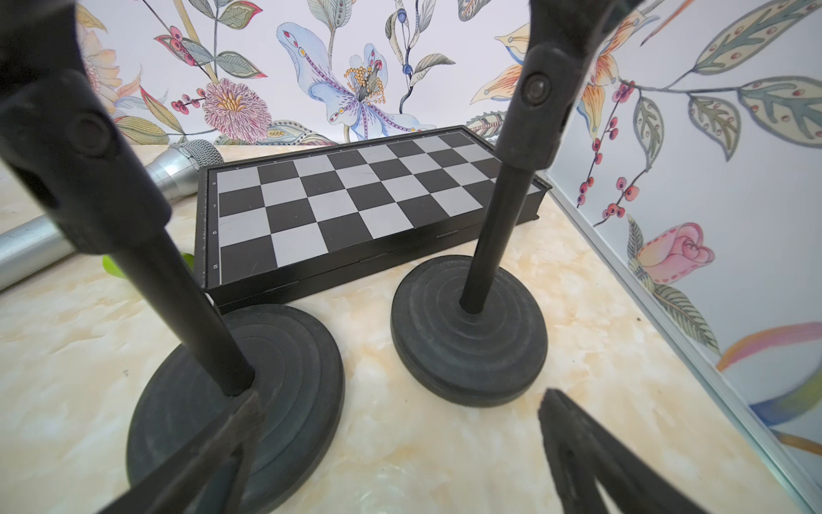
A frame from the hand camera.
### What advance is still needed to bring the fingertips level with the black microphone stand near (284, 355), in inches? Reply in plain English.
Counting only the direction the gripper points, the black microphone stand near (284, 355) is ahead of the jaw tips by 2.7 in.

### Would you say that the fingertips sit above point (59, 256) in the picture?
No.

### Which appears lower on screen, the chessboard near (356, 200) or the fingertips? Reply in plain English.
In the image, the fingertips appear lower than the chessboard near (356, 200).

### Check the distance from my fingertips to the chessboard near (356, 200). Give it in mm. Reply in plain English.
Measured at the fingertips, my distance to the chessboard near (356, 200) is 202 mm.

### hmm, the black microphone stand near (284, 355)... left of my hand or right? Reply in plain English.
To bring the tool in line with the black microphone stand near (284, 355), nudge it left.

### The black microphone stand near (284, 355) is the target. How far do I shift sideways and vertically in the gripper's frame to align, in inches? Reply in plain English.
To center the black microphone stand near (284, 355) on the tool axis, the gripper moves 2.9 in left and 1.9 in down.

